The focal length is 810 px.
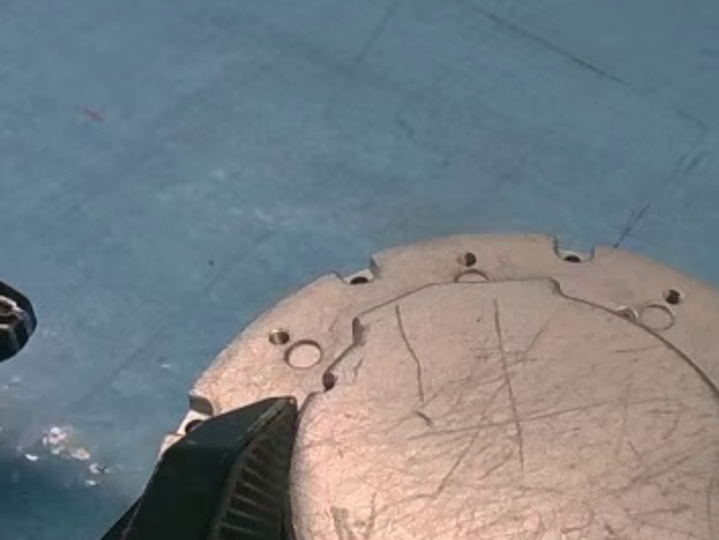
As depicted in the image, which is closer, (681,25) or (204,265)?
(204,265)

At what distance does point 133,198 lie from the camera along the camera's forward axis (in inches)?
8.00

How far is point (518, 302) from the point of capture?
11.1 centimetres

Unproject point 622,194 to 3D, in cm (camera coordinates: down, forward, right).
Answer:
(-1.8, 19.2, 6.4)

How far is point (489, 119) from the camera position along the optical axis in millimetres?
216

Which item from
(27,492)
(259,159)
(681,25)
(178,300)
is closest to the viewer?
(27,492)

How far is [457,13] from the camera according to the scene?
0.833 feet

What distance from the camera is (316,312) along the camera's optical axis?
0.121 metres

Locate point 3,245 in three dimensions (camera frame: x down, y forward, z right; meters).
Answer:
(-0.005, 0.195, -0.083)

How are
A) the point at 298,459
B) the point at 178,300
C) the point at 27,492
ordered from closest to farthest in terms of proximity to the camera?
the point at 298,459, the point at 27,492, the point at 178,300

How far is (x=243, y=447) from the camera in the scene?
85 millimetres

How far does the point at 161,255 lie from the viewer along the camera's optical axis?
18.8 cm

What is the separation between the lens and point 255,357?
0.380ft

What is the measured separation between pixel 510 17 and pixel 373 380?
0.178 m

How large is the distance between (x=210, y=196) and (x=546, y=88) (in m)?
0.096

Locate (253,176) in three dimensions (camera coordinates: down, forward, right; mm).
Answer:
(-23, 206, -26)

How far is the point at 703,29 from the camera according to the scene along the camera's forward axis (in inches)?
9.47

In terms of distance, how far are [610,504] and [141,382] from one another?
104 mm

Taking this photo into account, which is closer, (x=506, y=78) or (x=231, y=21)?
(x=506, y=78)

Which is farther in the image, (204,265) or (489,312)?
(204,265)

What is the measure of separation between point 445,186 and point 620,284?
8.4cm

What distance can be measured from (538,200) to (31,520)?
0.419 ft
